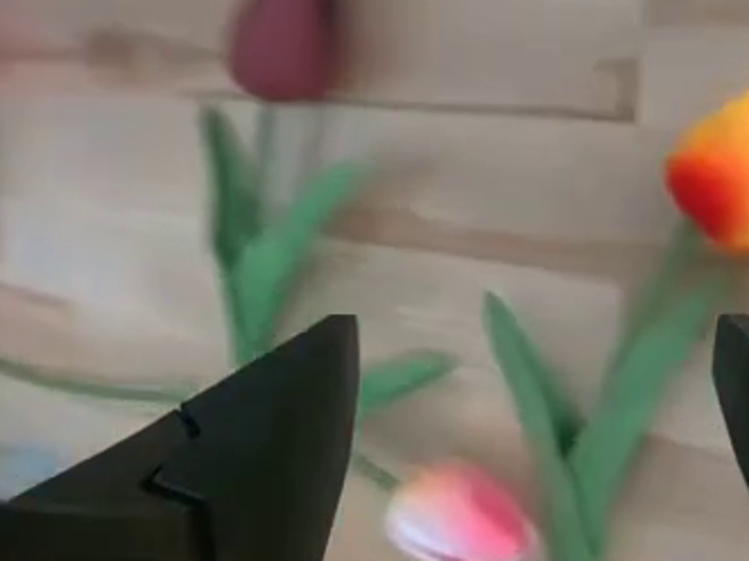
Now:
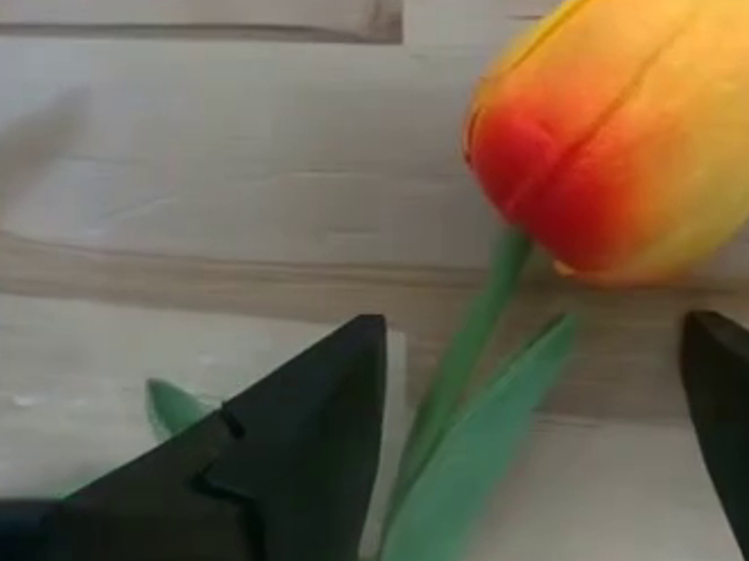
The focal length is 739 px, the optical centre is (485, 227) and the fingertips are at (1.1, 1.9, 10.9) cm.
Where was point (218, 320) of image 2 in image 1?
[522, 270]
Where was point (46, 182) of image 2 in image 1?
[434, 189]
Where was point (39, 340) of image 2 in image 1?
[420, 275]
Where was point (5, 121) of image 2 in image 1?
[415, 156]
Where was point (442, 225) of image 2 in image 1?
[648, 221]
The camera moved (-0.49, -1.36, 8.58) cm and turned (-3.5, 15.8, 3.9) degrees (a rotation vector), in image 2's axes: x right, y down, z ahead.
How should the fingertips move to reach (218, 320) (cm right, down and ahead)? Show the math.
In image 1: (522, 270)
Lens distortion: small
Without the rotation = (522, 270) rotated by (3.5, -15.8, -3.9) degrees = (317, 229)
Parallax in x = 317 - 218 = 99 px
Pixels from centre = 317 - 485 = -168 px
Depth = (focal length · move right - pixels from centre · move ahead) / parallax = (739 · (-0.49) - (-168) · 8.58) / 99 = (-362.11 - (-1441.44)) / 99 = 1079.33 / 99 = 10.9 cm
Right of the camera = (x - centre x) · depth / focal length = (218 - 485) · 10.9 / 739 = -3.9 cm
Down from the camera = (y - centre y) · depth / focal length = (320 - 227) · 10.9 / 739 = 1.4 cm
From the fingertips = (right, down, depth) - fingertips = (-3.9, 1.4, 10.9) - (1.1, 1.9, 10.9) = (-5.0, -0.5, 0.0) cm
Between the fingers? no
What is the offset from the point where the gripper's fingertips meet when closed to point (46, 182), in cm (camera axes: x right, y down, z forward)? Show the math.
In image 1: (434, 189)
Lens distortion: small
Without the rotation = (434, 189) rotated by (3.5, -15.8, -3.9) degrees = (215, 151)
Parallax in x = 215 - 46 = 169 px
Pixels from centre = 215 - 485 = -270 px
Depth = (focal length · move right - pixels from centre · move ahead) / parallax = (739 · (-0.49) - (-270) · 8.58) / 169 = (-362.11 - (-2316.6)) / 169 = 1954.49 / 169 = 11.6 cm
Right of the camera = (x - centre x) · depth / focal length = (46 - 485) · 11.6 / 739 = -6.9 cm
Down from the camera = (y - centre y) · depth / focal length = (182 - 227) · 11.6 / 739 = -0.7 cm
From the fingertips = (right, down, depth) - fingertips = (-6.9, -0.7, 11.6) - (1.1, 1.9, 10.9) = (-8.0, -2.6, 0.7) cm
Between the fingers? no
